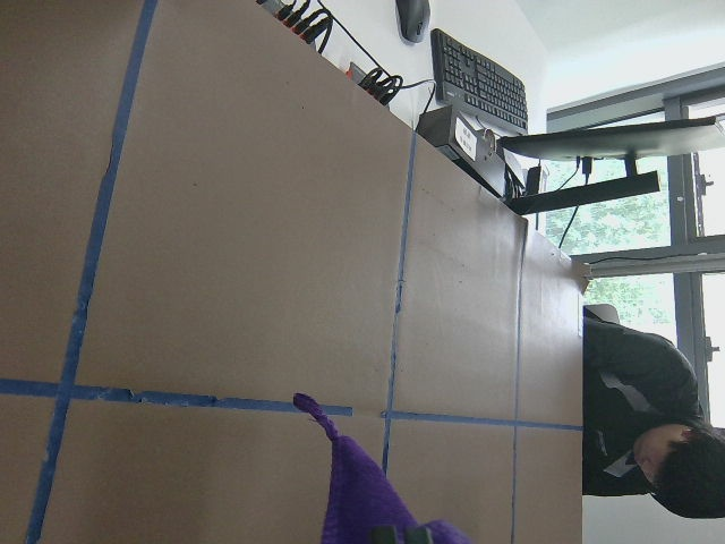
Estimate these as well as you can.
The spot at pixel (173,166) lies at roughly 453 millimetres from the camera.
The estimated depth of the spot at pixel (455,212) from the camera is 849 millimetres.
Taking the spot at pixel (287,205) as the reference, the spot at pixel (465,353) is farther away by 284 millimetres.
